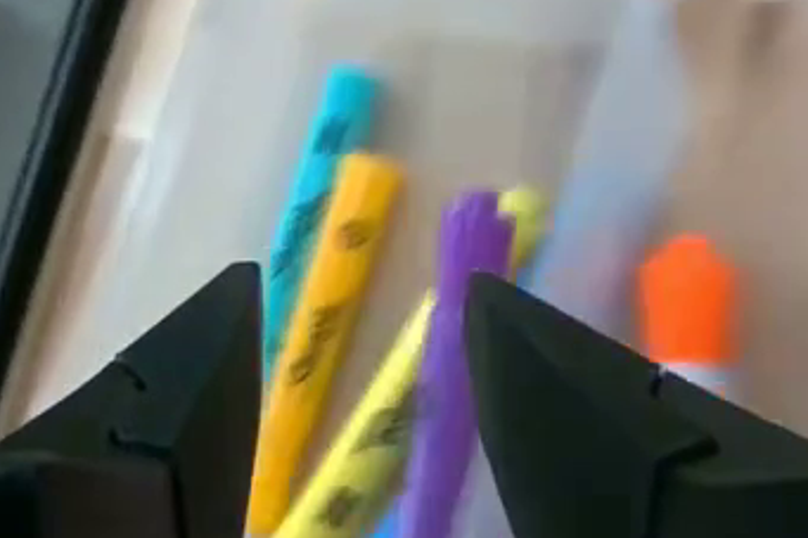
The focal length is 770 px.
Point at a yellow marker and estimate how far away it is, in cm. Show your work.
Location: (370, 176)
Endpoints: (250, 533), (375, 157)
Span in pixels = sqrt((375 - 250)**2 + (533 - 157)**2) = 396 px
Actual span ~ 11.8 cm
Depth = focal length * actual span / span in pixels = 770 * 11.8 / 396 = 22.9 cm
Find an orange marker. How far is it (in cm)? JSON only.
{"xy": [685, 280], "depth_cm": 17.0}
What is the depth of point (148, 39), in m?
0.362
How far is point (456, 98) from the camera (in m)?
0.241
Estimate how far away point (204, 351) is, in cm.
7.8
